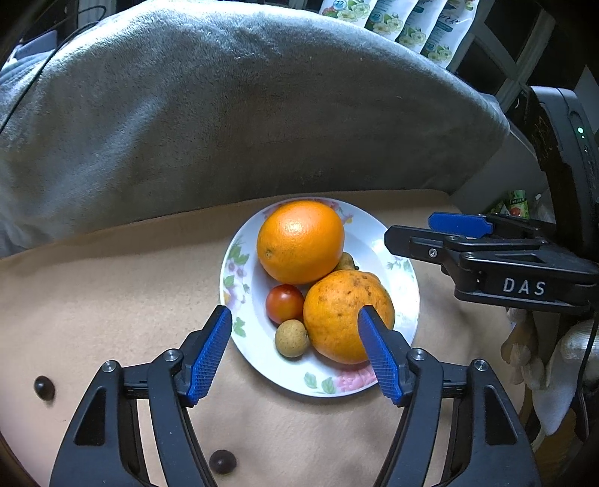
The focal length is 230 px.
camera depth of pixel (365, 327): 10.3 centimetres
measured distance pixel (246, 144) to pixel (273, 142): 2.2 centimetres
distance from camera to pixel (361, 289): 15.3 centimetres
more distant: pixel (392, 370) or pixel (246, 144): pixel (246, 144)
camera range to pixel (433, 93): 15.0 centimetres
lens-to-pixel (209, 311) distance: 18.0 centimetres
